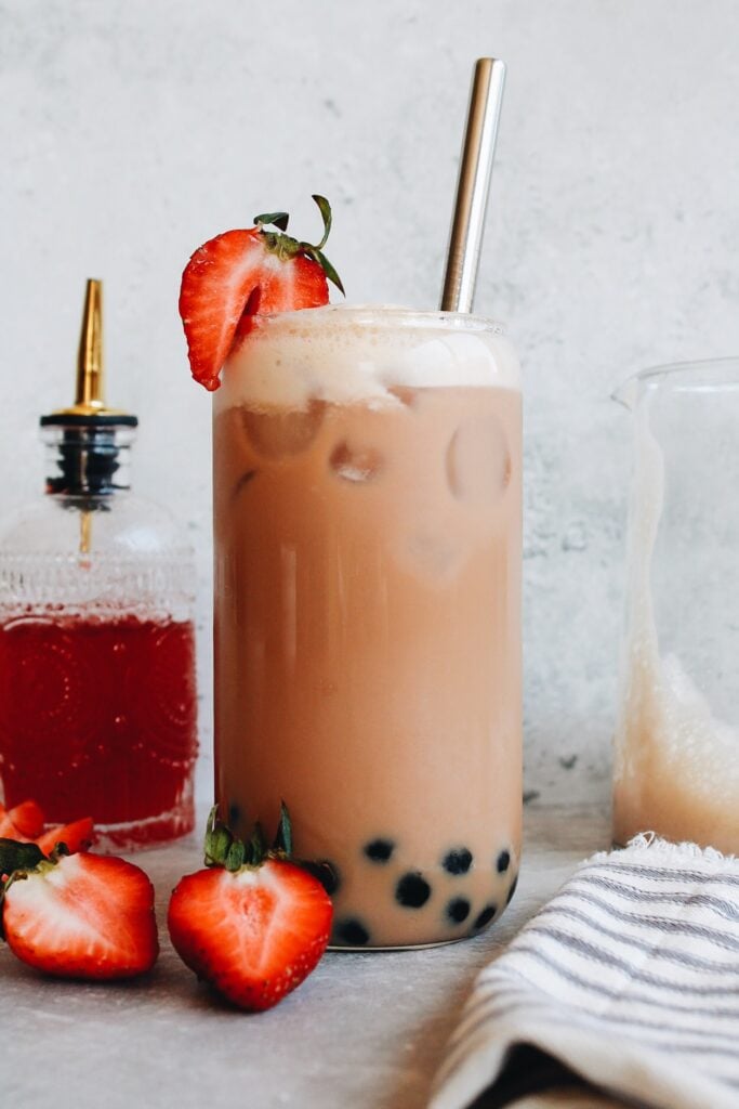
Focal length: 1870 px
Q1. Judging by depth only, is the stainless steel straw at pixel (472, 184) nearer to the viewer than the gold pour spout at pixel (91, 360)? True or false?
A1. True

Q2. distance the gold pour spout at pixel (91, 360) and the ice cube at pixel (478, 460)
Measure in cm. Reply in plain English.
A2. About 15.3cm, straight-line.

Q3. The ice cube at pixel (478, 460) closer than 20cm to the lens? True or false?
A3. False

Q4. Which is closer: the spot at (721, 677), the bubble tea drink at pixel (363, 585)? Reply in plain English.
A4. The bubble tea drink at pixel (363, 585) is nearer the lens.

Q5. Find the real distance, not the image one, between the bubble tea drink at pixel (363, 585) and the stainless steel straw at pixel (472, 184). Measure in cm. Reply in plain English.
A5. approx 10.0cm

